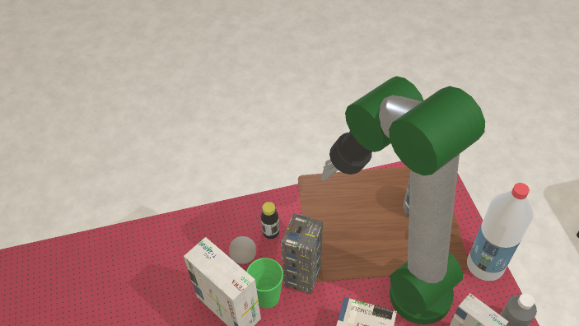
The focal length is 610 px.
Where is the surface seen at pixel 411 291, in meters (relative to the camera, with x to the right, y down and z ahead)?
(0.259, 0.273, 1.306)

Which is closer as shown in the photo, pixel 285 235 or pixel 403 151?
pixel 403 151

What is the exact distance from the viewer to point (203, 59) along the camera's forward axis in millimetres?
2904

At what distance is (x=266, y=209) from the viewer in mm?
1451

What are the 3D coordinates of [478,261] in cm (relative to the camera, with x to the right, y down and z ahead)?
(43.1, 22.5, 140.8)

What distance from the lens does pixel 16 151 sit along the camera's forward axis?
2585mm

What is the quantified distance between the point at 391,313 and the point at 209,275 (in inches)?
15.72

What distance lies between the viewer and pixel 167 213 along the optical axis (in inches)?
62.37

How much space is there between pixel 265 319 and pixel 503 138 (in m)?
1.562

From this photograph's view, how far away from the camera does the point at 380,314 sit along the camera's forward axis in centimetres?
131.3

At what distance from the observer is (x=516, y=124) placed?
260.0 centimetres

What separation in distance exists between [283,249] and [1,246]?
147.4cm

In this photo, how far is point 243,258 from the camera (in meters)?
1.445

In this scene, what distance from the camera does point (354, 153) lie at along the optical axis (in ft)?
4.268

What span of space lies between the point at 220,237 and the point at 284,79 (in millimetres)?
1401

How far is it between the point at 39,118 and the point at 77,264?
4.642 feet

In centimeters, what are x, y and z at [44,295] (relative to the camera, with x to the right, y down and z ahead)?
(-58.9, 31.9, 144.8)

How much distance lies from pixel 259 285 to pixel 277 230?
0.154 m

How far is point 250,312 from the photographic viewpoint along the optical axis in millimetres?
1328
